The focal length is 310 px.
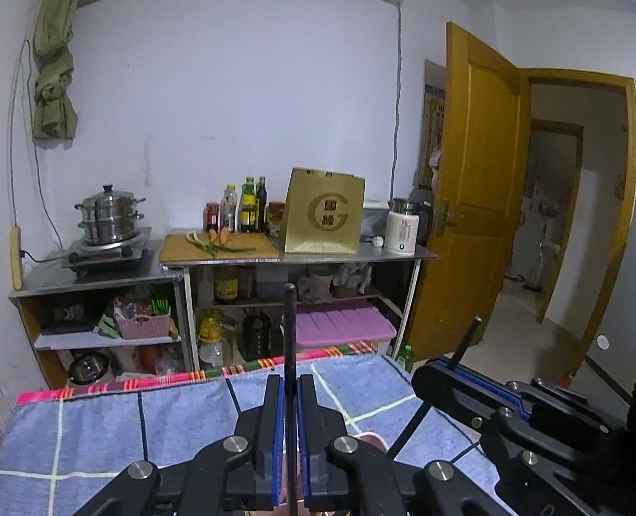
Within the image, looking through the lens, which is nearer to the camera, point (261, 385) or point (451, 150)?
point (261, 385)

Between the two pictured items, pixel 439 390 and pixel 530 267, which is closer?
pixel 439 390

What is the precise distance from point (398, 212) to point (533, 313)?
251.7 cm

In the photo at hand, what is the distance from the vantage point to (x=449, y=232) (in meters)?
1.49

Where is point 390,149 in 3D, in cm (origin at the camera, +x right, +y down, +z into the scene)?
(41.4, -62.6, 165.4)

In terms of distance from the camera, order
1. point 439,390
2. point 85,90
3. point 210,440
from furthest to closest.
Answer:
1. point 85,90
2. point 210,440
3. point 439,390

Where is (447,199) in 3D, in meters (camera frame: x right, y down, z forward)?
(0.646, -0.309, 1.428)

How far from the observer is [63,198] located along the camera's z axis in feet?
3.61

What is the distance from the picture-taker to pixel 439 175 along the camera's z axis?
54.79 inches

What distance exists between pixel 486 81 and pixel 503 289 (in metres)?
2.55

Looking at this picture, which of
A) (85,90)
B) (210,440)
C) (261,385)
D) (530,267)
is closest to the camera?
(210,440)

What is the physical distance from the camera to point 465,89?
1.26 meters

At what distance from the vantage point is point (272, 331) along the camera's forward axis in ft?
5.19

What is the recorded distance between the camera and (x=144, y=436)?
1.150ft

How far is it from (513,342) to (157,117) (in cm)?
281.2

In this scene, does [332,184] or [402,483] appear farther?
[332,184]

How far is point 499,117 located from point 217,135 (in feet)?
4.93

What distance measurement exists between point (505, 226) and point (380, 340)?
1.12m

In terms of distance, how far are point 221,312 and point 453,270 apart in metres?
1.27

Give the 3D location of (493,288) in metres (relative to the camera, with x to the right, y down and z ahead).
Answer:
(1.208, 0.164, 1.860)

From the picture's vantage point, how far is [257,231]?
1445 mm

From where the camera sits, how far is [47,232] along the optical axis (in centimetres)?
102.9

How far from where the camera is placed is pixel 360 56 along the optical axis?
1.42m
